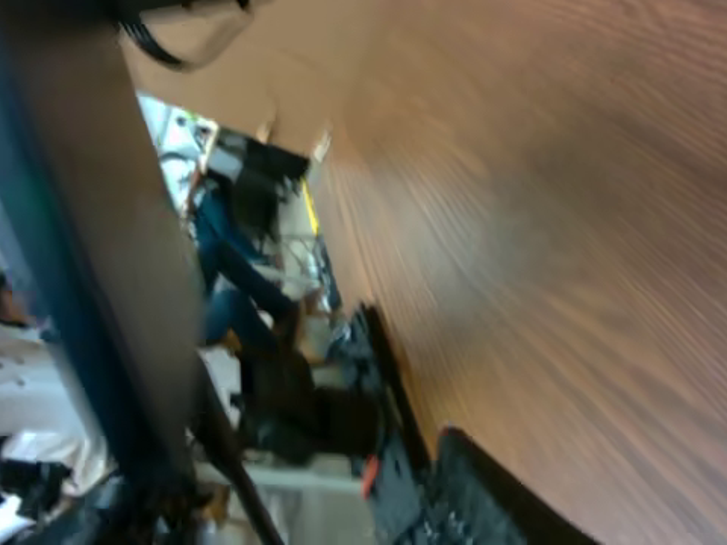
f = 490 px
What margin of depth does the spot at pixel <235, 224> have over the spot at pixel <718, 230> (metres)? 3.021
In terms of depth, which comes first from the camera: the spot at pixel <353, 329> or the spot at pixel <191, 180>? spot at pixel <353, 329>
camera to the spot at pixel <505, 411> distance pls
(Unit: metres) 0.367
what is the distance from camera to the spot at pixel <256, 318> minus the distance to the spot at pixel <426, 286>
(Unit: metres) 1.415
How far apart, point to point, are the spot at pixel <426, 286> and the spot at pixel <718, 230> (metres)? 0.256
